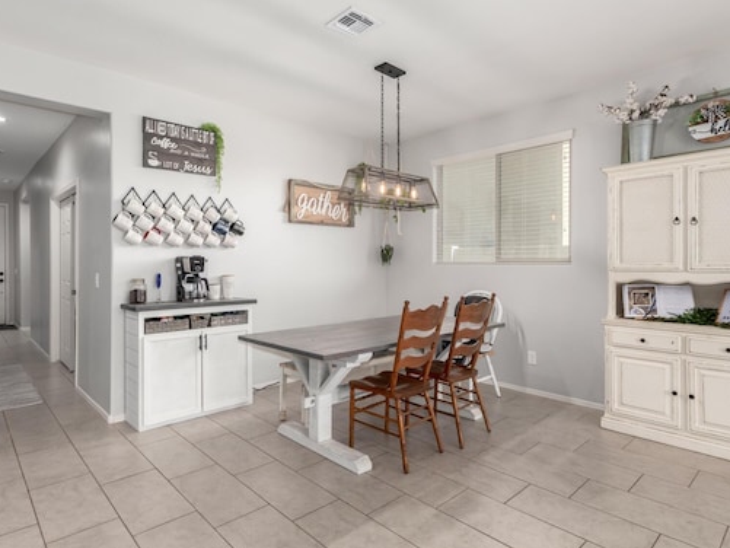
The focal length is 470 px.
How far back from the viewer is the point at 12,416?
3586mm

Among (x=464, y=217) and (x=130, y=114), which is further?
(x=464, y=217)

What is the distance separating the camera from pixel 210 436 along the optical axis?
325cm

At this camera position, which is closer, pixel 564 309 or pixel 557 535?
pixel 557 535

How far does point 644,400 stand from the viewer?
3.34m

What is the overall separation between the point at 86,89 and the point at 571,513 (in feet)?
13.1

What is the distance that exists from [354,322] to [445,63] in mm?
2043

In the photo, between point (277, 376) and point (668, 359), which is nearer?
point (668, 359)

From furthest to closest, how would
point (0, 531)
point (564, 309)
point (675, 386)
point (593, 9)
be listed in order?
1. point (564, 309)
2. point (675, 386)
3. point (593, 9)
4. point (0, 531)

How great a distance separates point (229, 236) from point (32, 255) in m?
4.55

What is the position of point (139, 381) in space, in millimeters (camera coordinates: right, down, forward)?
(-1639, 774, 3318)

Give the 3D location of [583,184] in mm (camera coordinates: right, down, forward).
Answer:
(1830, -758, 4025)

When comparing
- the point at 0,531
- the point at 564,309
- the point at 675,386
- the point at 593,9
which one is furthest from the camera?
the point at 564,309

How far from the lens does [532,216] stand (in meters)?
4.39

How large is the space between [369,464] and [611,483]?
52.5 inches

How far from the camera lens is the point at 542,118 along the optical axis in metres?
4.25

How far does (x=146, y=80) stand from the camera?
139 inches

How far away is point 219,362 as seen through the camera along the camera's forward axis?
12.3 ft

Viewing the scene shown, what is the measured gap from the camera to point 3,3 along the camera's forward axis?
2.43 meters

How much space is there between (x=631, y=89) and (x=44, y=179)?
6419mm

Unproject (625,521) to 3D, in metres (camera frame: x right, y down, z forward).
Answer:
(1.22, 1.16, 2.30)

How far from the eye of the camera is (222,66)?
331cm

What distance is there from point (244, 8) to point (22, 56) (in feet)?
5.39
